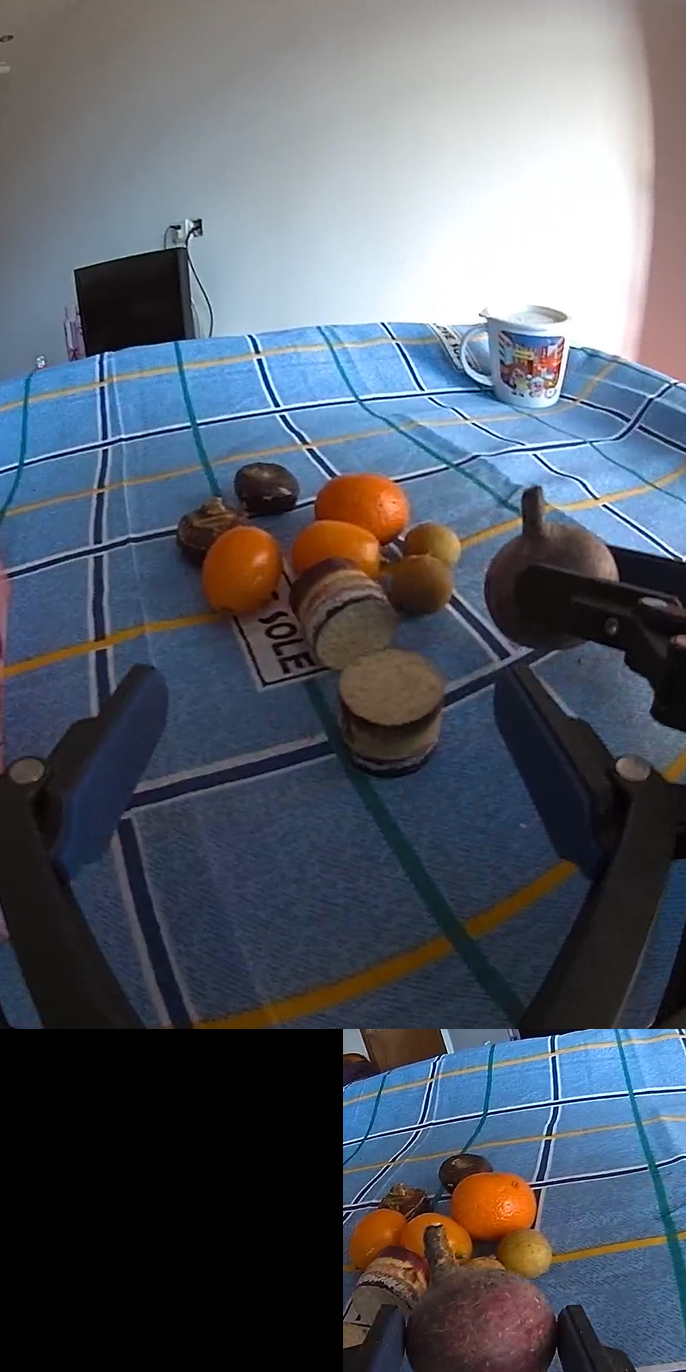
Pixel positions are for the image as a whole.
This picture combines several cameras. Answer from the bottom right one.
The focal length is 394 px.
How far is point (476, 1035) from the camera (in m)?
3.411
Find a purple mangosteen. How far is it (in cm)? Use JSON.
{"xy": [480, 1338], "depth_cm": 10.1}
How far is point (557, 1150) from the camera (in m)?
0.309
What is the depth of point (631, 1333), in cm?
14.4
